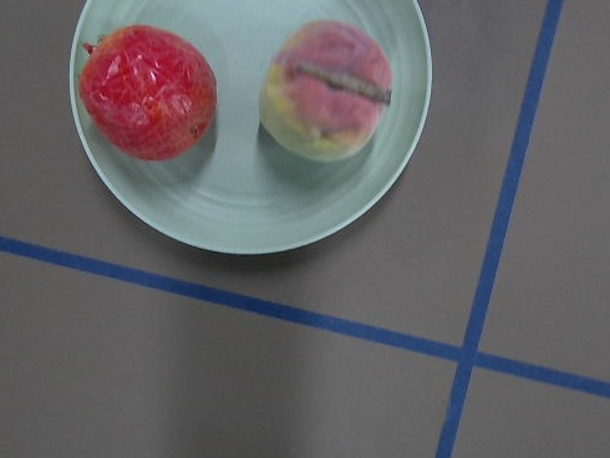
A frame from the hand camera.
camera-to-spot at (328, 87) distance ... 309 mm.
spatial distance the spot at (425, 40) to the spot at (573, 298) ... 195 mm.
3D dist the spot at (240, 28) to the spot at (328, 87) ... 110 mm.
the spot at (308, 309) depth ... 391 mm.
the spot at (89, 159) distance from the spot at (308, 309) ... 183 mm.
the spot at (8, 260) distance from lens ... 402 mm.
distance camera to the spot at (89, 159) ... 398 mm.
